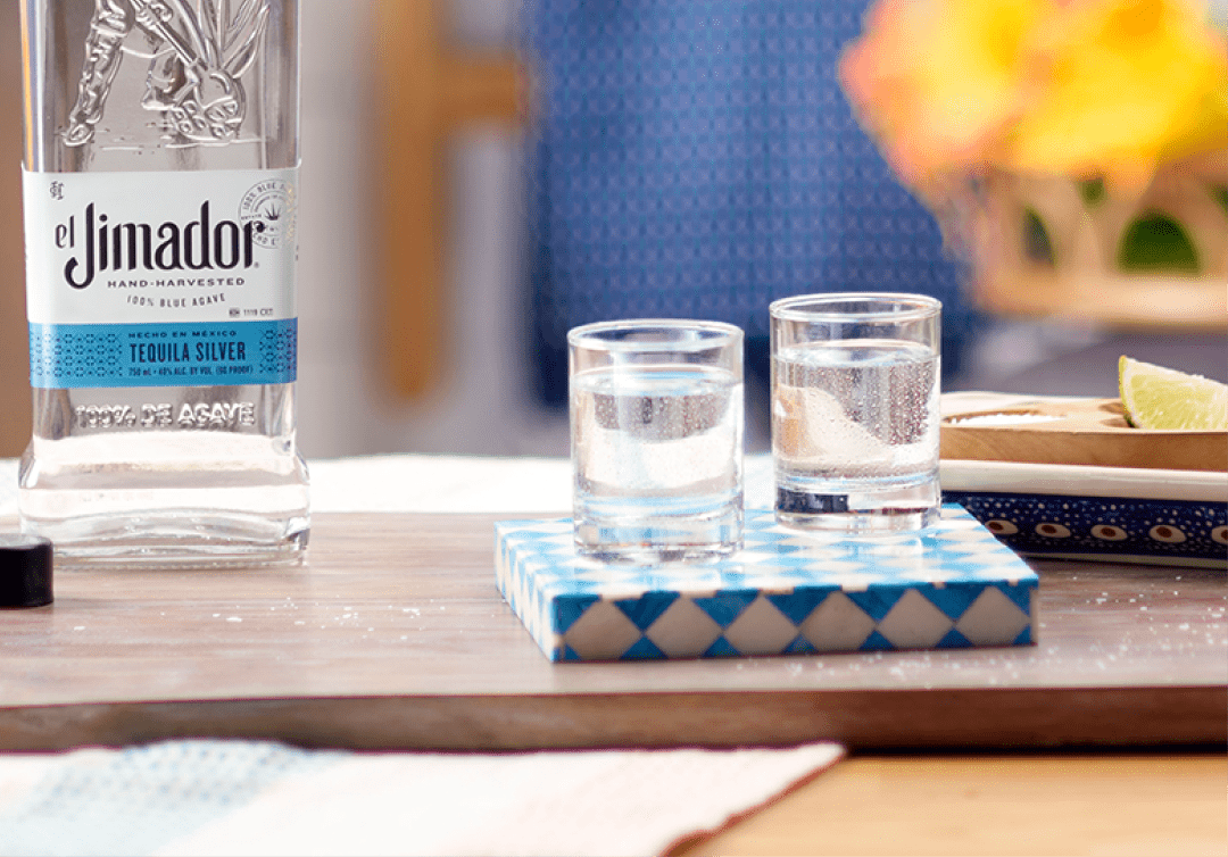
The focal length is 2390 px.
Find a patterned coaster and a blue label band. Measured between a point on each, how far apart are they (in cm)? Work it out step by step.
Patterned coaster: pixel (771, 593), depth ≈ 59.1 cm
Blue label band: pixel (163, 355), depth ≈ 69.7 cm
Gap in the image plane ≈ 18.2 cm
Depth gap = 69.7 - 59.1 = 10.6 cm
Total distance = √(gap in the image plane² + depth gap²) = √(18.2² + 10.6²) = 21.1 cm
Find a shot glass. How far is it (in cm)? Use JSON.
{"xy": [656, 440], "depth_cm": 61.3}
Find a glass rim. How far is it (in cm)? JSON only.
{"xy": [669, 324], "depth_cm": 62.1}
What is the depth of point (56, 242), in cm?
68.7
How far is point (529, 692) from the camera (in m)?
0.57
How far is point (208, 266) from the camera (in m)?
0.70
